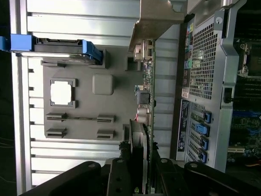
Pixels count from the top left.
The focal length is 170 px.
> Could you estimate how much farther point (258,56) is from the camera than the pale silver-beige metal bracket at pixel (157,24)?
About 26.1 centimetres
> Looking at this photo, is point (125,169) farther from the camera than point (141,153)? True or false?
False
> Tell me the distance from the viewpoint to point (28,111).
About 38.3 centimetres
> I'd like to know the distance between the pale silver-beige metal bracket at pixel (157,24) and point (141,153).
About 8.9 centimetres
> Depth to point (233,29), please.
About 22.1 centimetres
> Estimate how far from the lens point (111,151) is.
About 39.9 centimetres
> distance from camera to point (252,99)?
About 36.9 centimetres
